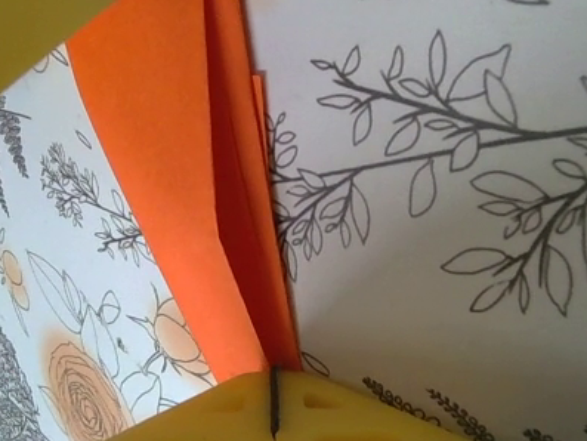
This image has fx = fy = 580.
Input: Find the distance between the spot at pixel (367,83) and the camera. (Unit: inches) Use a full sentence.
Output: From the viewpoint of this photo, the spot at pixel (367,83) is 2.7 inches away.
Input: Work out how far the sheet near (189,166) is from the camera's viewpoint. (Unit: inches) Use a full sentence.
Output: The camera is separated from the sheet near (189,166) by 3.5 inches.
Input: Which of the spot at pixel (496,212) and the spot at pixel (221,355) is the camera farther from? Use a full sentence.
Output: Depth comparison of the spot at pixel (496,212) and the spot at pixel (221,355): the farther is the spot at pixel (221,355).
